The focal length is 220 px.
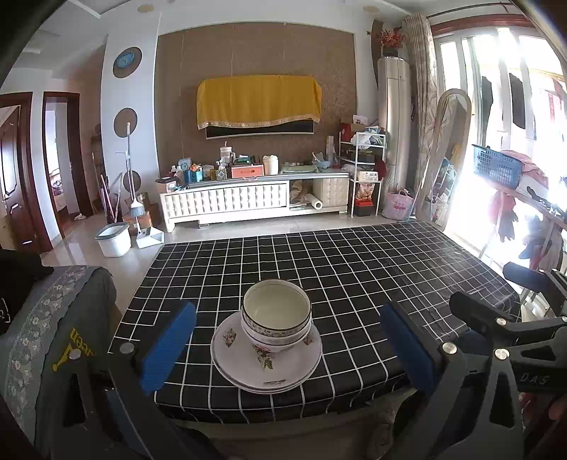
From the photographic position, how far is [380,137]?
1.75 m

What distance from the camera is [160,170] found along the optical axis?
1871 millimetres

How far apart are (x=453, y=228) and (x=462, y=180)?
0.50 meters

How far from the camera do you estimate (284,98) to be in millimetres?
1735

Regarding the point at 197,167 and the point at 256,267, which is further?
the point at 197,167

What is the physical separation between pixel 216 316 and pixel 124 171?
221.6 cm

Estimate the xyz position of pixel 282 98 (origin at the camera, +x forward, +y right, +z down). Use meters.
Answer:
(1.736, -0.047, -1.282)

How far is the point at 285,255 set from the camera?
663 millimetres

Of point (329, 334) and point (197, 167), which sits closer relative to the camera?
point (329, 334)

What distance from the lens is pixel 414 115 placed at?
1738mm

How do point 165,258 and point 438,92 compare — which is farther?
point 438,92

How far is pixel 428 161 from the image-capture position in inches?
70.81

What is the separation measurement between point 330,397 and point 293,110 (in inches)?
82.77

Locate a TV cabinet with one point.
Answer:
(247, 197)

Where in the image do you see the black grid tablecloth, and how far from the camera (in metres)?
(354, 268), 0.590 metres

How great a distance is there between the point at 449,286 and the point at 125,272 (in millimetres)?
1791

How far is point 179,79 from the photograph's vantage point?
1.52m

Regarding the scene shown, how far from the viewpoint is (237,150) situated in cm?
194.5

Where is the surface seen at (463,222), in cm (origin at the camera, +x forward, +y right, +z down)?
(166.5, 177.1, -14.2)
